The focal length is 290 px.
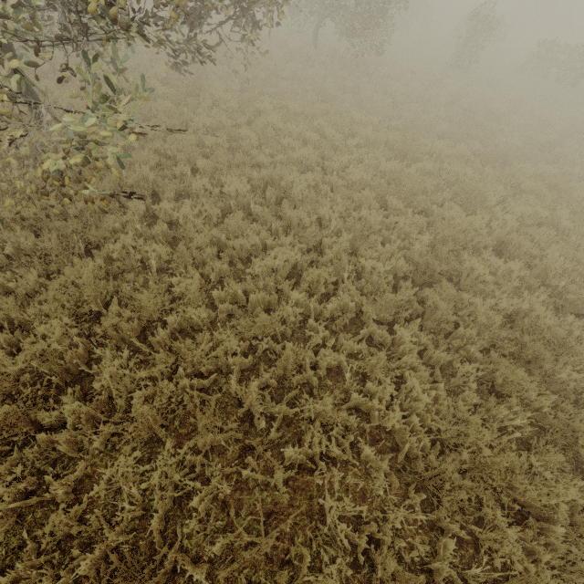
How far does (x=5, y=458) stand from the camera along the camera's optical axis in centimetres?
318

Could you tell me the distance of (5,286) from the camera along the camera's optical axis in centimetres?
447

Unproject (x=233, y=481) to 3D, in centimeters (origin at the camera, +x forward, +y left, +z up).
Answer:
(315, 64, -204)

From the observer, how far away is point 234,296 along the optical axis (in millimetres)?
4785

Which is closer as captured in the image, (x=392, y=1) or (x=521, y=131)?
(x=521, y=131)

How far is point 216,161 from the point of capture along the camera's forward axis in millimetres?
7457

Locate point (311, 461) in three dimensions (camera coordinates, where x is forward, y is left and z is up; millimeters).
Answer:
(3494, -235, -2026)

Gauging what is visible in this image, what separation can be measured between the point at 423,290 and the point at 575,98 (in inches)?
770

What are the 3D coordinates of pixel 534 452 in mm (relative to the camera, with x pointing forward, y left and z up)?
(3773, -3131, -2069)

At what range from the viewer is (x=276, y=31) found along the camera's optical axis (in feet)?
58.1

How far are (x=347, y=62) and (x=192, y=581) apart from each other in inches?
766

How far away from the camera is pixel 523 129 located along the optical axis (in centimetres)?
1170

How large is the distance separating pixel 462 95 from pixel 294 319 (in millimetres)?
15539

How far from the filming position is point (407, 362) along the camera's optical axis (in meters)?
4.30

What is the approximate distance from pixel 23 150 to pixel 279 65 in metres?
14.3

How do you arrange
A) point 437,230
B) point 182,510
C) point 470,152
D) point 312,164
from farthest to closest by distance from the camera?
point 470,152
point 312,164
point 437,230
point 182,510

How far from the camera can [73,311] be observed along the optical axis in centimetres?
409

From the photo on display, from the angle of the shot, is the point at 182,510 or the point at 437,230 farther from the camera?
the point at 437,230

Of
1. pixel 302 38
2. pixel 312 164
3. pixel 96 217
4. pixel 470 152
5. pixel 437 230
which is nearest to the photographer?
pixel 96 217

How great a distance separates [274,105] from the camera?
1028 centimetres

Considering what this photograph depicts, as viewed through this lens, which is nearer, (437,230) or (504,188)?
(437,230)

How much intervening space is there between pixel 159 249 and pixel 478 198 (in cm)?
716
